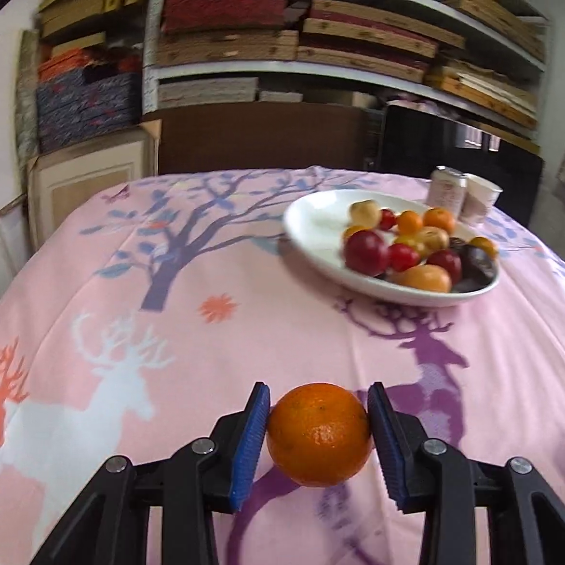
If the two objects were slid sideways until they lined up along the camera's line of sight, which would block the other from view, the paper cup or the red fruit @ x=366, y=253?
The red fruit
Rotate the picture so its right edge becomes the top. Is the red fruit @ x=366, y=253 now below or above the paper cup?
Below
